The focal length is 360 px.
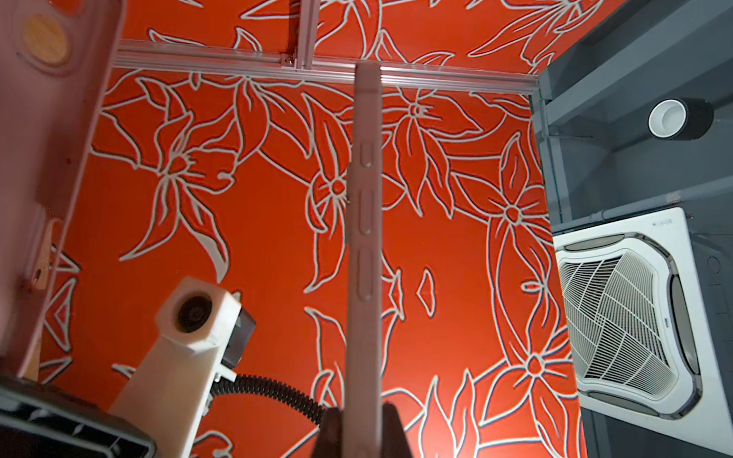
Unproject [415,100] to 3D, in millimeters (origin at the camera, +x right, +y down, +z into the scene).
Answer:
(108, -267, 786)

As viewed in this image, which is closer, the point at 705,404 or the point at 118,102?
the point at 118,102

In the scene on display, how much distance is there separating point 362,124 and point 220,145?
0.66 meters

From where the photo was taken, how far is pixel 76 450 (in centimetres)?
12.6

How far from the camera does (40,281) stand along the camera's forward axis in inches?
4.38

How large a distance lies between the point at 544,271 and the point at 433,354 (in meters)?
0.30

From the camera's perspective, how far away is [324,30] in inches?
25.43

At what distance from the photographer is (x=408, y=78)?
777 millimetres

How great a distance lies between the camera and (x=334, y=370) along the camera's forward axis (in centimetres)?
64.8

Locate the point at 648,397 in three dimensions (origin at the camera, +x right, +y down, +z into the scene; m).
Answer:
(1.327, 0.742, 1.743)

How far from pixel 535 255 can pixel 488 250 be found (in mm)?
112

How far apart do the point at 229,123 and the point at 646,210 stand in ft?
6.39

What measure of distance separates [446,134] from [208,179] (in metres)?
0.50

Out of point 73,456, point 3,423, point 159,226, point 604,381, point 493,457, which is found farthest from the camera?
point 604,381

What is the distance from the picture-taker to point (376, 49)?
705 millimetres

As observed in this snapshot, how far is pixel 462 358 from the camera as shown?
0.71 metres

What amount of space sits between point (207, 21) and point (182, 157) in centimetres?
22.8

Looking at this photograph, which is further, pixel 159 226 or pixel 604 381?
pixel 604 381

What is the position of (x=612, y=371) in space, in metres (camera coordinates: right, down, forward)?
(1.271, 0.689, 1.905)

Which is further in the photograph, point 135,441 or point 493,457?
point 493,457

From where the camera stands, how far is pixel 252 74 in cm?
70.1

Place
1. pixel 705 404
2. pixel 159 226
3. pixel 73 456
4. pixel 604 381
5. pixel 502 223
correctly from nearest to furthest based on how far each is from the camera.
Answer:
pixel 73 456
pixel 159 226
pixel 502 223
pixel 705 404
pixel 604 381

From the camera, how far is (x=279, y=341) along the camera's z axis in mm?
635
